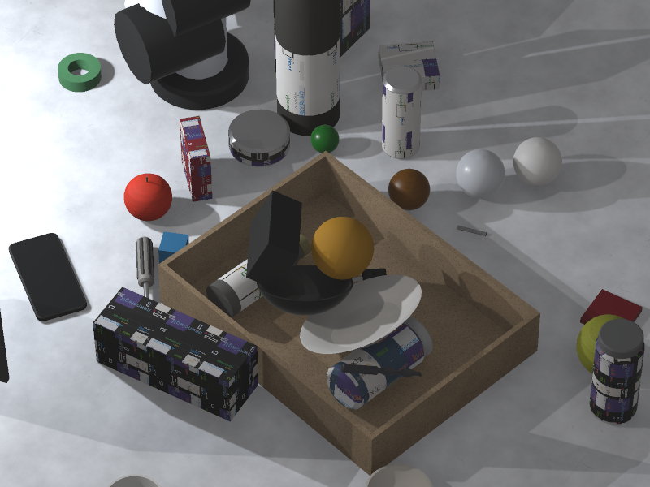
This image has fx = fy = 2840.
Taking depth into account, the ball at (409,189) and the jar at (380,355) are 1.0 feet apart.
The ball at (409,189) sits 12.5 feet from the camera.
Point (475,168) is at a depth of 12.5 feet.
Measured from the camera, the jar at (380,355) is 11.8 feet away.
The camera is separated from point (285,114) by 12.9 feet.
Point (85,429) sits 11.8 feet from the camera.
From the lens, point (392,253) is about 12.5 feet away.
